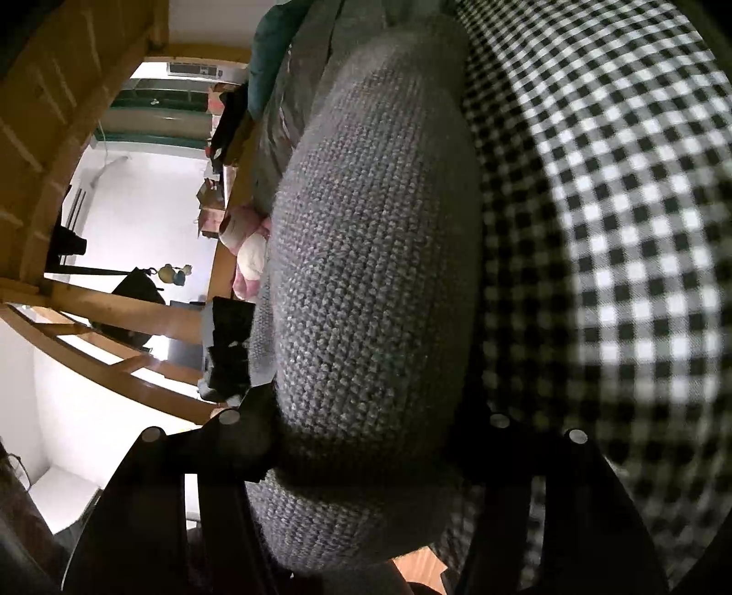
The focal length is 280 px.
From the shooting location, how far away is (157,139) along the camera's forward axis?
1.500m

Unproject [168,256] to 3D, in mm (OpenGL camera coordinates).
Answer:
(-1542, 299, -1787)

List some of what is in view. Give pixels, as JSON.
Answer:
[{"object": "checked bedsheet", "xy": [618, 229]}]

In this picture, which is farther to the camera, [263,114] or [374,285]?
[263,114]

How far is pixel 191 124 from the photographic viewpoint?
1.451 m

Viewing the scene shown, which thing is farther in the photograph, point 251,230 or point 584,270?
point 251,230

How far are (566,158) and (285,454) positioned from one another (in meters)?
0.158

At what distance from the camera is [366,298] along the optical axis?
3.07 inches

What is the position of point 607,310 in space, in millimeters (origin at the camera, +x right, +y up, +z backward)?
(87, -6, -74)

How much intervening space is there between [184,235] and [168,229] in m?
0.156

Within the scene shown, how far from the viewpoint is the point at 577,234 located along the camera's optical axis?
8.7 cm

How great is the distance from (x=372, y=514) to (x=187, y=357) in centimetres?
195.3

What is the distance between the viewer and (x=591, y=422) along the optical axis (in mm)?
71

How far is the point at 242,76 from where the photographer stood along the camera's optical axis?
35.39 inches

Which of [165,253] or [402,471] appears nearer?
[402,471]

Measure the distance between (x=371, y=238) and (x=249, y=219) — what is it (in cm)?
71.7

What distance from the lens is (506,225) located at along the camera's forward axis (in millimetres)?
123

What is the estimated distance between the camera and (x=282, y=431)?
0.254 feet
